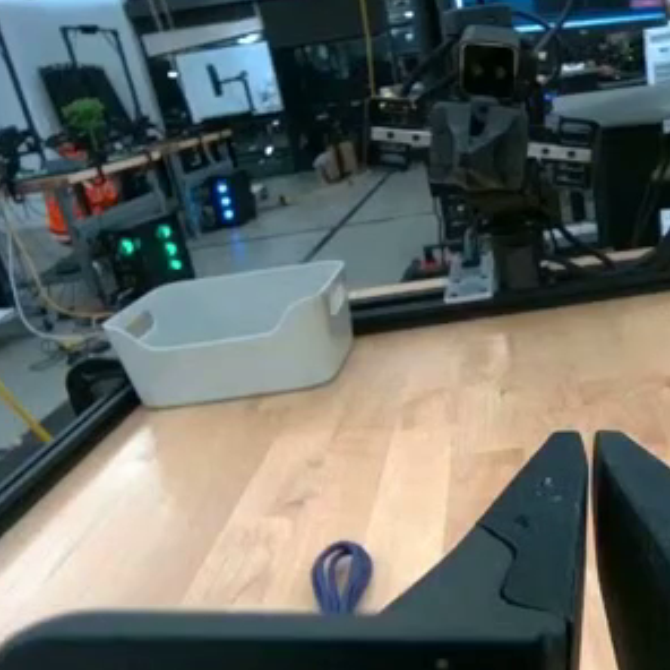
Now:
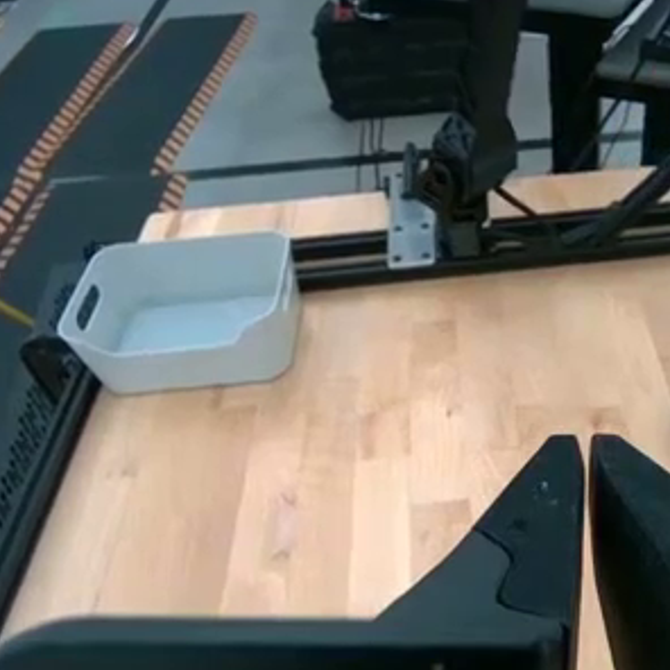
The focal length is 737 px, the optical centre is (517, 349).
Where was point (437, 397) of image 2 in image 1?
[491, 383]
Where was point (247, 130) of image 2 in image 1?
hidden
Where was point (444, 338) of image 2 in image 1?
[500, 347]
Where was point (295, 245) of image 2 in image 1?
[353, 296]
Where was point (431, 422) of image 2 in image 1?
[482, 399]
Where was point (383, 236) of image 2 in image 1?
[442, 289]
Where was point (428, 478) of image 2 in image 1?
[475, 436]
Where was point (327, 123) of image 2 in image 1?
hidden
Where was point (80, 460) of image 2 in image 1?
[96, 454]
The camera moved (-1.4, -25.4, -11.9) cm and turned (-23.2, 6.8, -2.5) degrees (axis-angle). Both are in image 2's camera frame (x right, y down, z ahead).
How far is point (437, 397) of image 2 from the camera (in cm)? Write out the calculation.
In image 1: (491, 383)
Lens distortion: small
Without the rotation = (491, 383) rotated by (23.2, -6.8, 2.5) degrees = (402, 67)
Parallax in y = 67 − 397 = -330 px
Pixels from centre = 67 − 349 = -282 px
Depth = (focal length × move down − pixels from centre × move ahead) / parallax = (737 × (-25.4) − (-282) × (-11.9)) / (-330) = (-18719.8 − 3355.8) / (-330) = -22075.6 / (-330) = 66.9 cm
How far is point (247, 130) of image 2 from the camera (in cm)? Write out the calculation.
In image 1: hidden, so can't triangulate
Depth by eye ≈ 274.1 cm
